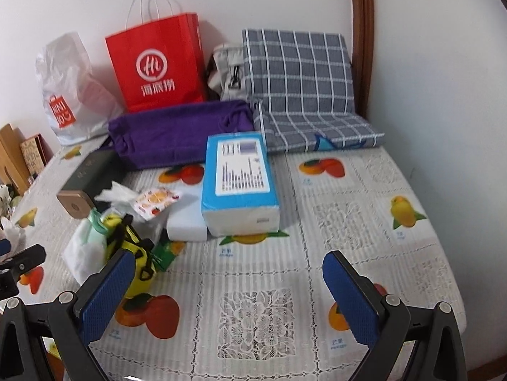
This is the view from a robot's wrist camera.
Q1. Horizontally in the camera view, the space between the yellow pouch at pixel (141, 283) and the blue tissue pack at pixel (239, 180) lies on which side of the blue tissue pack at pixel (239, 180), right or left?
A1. Left

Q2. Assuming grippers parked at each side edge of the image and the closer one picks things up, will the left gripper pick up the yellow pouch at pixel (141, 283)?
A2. Yes

